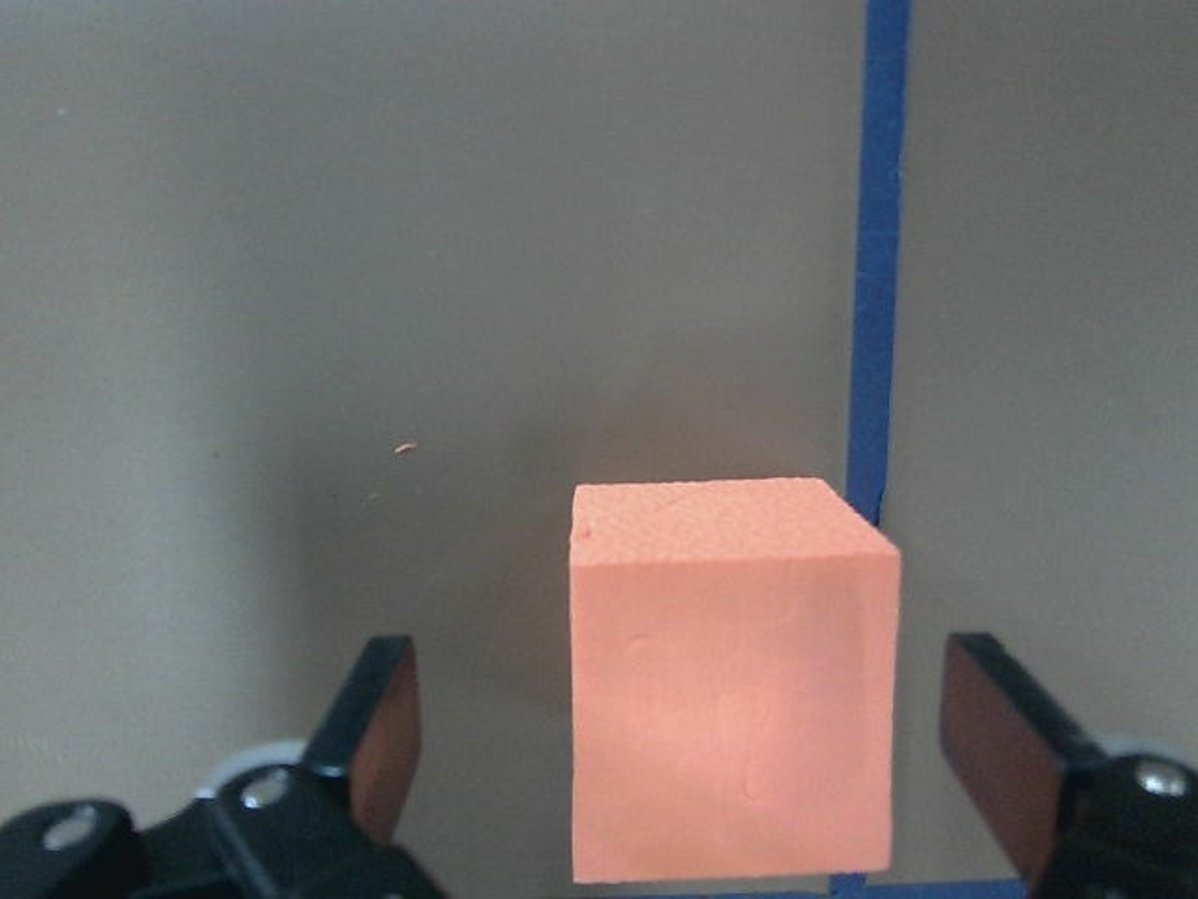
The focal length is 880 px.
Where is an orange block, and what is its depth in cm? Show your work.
Pixel: (734, 604)
Edge pixels: (574, 681), (894, 679)
Size in pixels = sqrt((894 - 574)^2 + (681 - 679)^2) = 320 px
Physical size: about 5.8 cm
Depth = focal length * physical size / size in pixels = 880 * 5.8 / 320 = 15.9 cm
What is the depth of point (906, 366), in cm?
21.0
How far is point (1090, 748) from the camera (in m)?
0.110
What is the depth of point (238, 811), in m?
0.096
